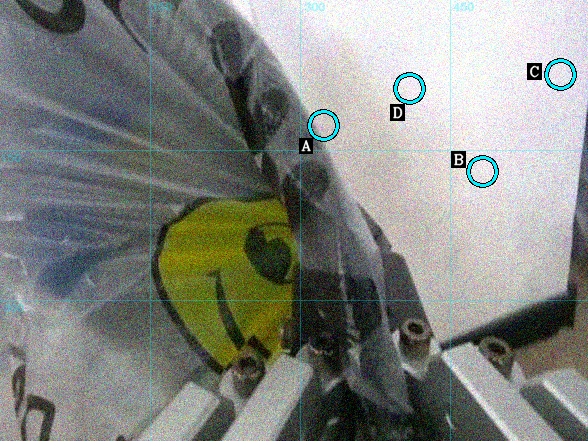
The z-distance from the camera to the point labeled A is 16 in.
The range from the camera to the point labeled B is 17 in.
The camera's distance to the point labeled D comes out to 16 in.
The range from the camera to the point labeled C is 16 in.
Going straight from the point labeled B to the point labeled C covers 5 in.
